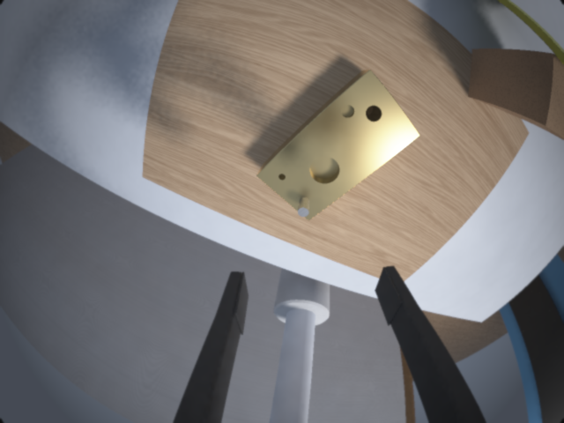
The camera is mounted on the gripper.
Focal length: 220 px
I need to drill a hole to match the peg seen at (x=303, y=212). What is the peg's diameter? 1 centimeter
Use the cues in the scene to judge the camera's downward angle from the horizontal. 54 degrees
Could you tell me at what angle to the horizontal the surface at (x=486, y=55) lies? 90 degrees
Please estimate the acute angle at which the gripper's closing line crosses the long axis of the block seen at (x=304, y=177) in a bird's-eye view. 47 degrees
